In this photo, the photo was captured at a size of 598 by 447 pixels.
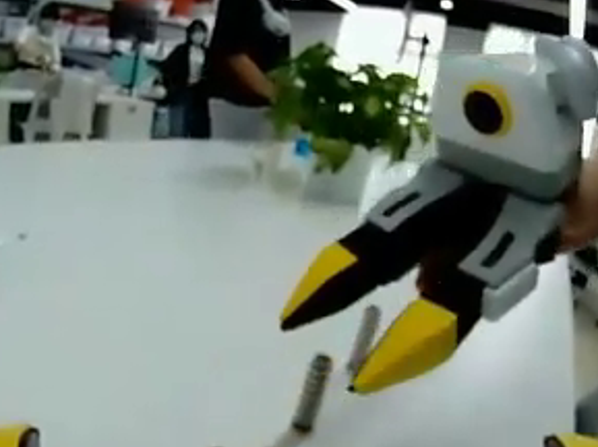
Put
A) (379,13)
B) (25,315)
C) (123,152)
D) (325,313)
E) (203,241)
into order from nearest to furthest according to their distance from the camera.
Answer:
(325,313) → (25,315) → (203,241) → (123,152) → (379,13)

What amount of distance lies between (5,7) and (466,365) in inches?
210.97

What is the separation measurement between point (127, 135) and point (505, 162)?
322.1 centimetres

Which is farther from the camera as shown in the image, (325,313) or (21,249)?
(21,249)

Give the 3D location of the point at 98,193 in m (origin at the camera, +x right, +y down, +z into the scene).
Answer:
(-0.334, -0.051, 0.677)

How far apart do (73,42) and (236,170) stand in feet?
14.907

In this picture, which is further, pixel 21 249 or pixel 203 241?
pixel 203 241

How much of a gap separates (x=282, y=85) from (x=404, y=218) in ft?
2.542

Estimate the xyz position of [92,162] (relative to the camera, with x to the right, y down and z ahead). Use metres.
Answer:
(-0.459, -0.138, 0.894)

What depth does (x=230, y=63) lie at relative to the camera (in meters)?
1.399

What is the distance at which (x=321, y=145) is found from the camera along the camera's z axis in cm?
87.4

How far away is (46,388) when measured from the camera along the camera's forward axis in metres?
0.242

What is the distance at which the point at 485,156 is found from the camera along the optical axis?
212mm

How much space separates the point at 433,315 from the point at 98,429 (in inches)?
7.98

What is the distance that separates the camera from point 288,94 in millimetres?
916

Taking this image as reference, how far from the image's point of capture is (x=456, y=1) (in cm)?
464.0

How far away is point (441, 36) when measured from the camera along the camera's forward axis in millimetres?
4963

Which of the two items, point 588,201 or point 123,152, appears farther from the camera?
point 123,152

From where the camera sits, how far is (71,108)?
2.499m

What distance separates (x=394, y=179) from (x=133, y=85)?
3267mm

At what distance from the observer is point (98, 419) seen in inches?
9.15

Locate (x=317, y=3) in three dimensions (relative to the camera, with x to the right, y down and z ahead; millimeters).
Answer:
(249, -2982, 5412)

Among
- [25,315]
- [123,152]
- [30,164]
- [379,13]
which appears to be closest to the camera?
[25,315]
